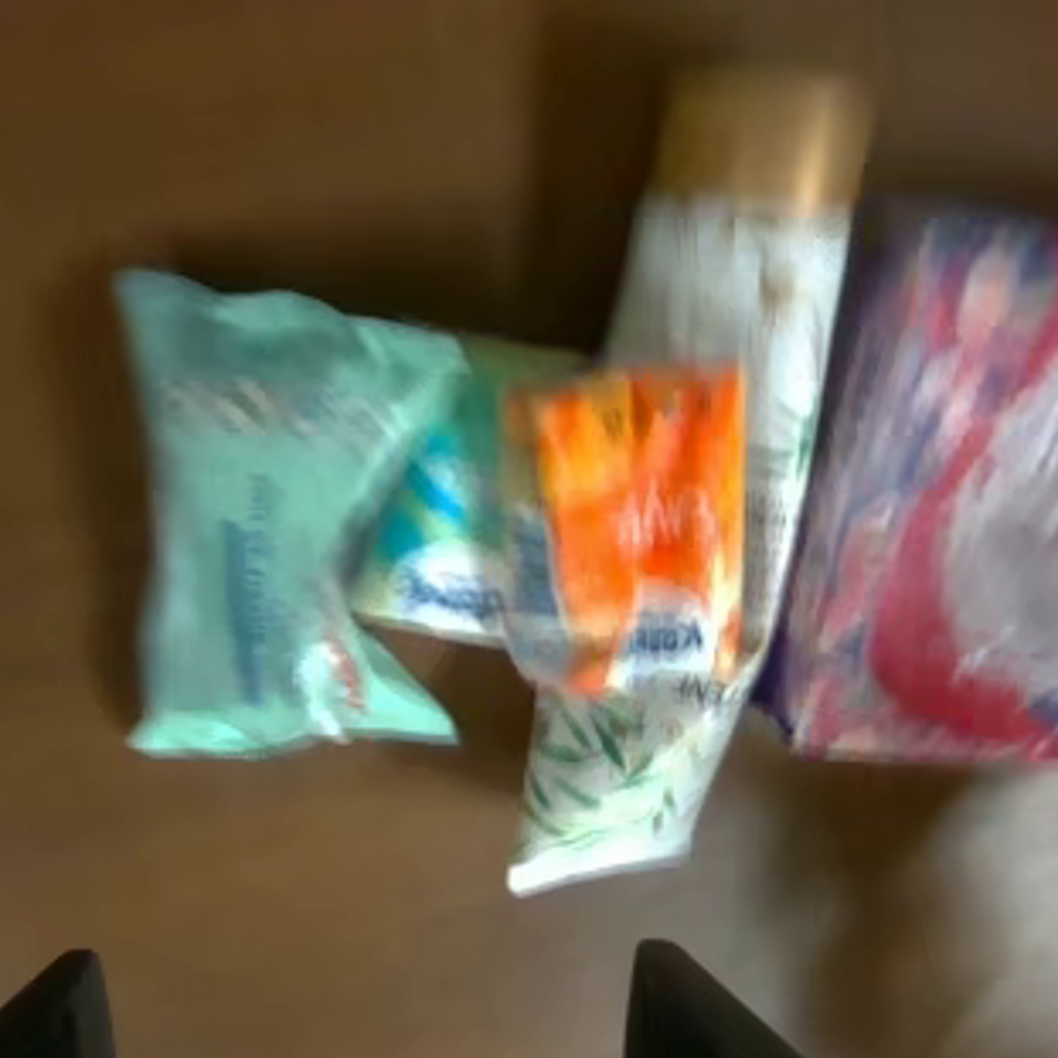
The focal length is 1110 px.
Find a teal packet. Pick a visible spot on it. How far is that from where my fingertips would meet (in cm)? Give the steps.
Where the fingertips would meet: at (368, 1006), depth ≈ 9.5 cm
Teal packet: at (294, 392), depth ≈ 24.6 cm
Forward = object depth - fingertip depth = 24.6 - 9.5 = 15.1 cm
Right of the fingertips ≈ -1.8 cm
Down from the fingertips ≈ -8.3 cm
Total distance = √(forward² + right² + down²) = √(15.1² + (-1.8)² + (-8.3)²) = 17.3 cm
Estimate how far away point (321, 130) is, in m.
0.271
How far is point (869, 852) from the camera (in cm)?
35.8
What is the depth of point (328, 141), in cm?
27.2
